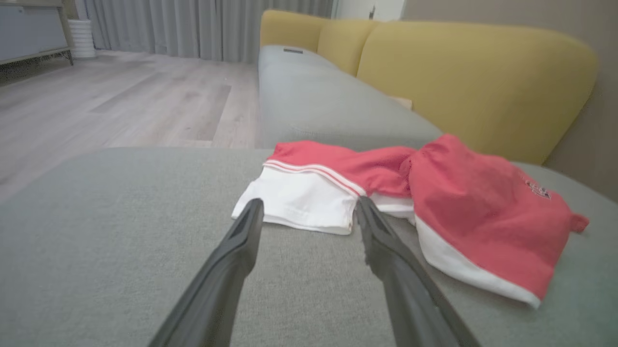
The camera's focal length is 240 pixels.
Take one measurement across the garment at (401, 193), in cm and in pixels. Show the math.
True span ≈ 37.6 cm
Endpoints: (272, 155), (565, 243)
Apparent span = √((565 - 272)² + (243 - 155)²) = 306 px
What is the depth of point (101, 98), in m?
1.49
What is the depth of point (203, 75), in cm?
239.2
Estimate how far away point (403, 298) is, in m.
0.07
